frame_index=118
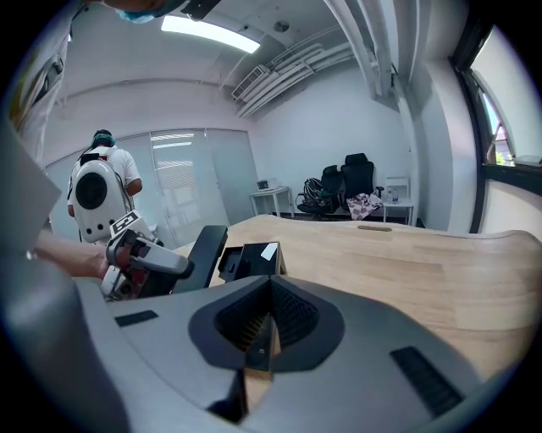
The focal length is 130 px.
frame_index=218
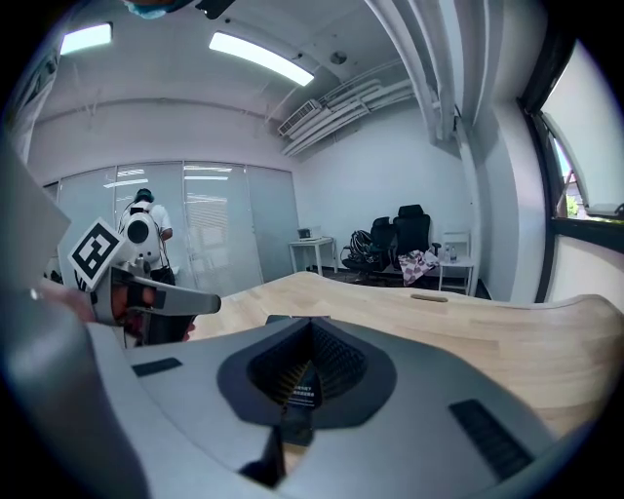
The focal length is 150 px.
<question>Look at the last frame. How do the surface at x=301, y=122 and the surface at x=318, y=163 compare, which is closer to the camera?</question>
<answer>The surface at x=301, y=122.</answer>
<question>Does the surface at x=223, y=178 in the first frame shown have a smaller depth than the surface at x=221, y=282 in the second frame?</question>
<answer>No.</answer>
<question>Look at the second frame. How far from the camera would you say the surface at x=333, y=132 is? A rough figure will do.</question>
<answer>~2.5 meters.</answer>
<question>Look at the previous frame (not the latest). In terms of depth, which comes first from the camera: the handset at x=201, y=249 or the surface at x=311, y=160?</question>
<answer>The handset at x=201, y=249.</answer>
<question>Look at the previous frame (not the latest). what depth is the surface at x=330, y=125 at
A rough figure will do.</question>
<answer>~1.9 meters.</answer>
